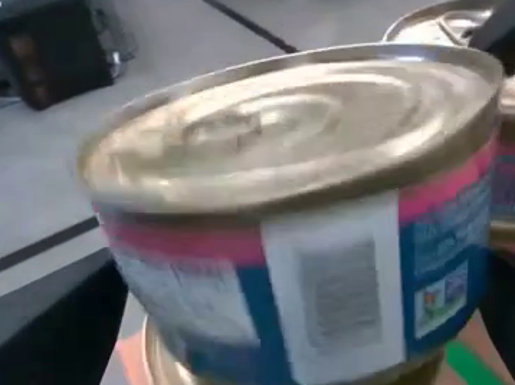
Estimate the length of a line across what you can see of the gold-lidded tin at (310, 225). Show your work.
Real span ~ 6.8 cm
Opposite edges: (117, 260), (490, 193)
Span in pixels = sqrt((490 - 117)**2 + (260 - 193)**2) = 379 px
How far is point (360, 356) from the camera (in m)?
0.080
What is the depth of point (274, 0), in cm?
319.8
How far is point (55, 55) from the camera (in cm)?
236.3
